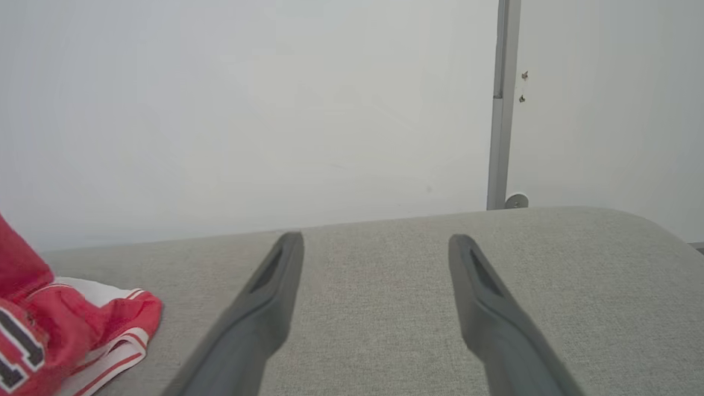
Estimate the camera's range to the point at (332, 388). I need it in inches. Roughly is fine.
~10 in

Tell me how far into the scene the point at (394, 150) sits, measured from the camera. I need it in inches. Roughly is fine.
~23 in

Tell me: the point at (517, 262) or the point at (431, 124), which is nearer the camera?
the point at (517, 262)

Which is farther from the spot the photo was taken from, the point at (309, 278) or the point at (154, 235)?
the point at (154, 235)

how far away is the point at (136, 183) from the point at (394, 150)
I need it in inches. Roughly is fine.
~16 in

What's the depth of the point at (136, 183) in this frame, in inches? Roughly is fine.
~24 in

